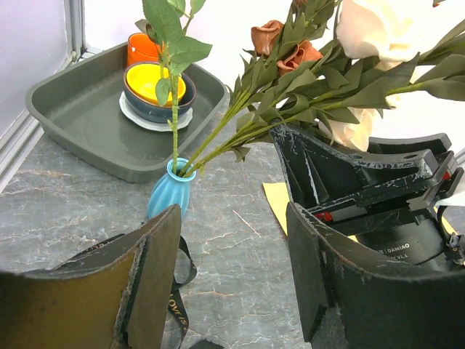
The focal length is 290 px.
**Question:** Putting the vase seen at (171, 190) and the bloom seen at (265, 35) in a lunchbox without changing their sideways order in the image, on which side does the bloom end up: right or left?
**Answer:** Right.

**Question:** To crop away whatever lies beyond the bloom, on the side opposite the vase, which edge of the image would you trim, right or left?
**Answer:** Right.

**Question:** If the photo is cropped starting at the upper edge, would the vase be removed before the bloom?
**Answer:** No.

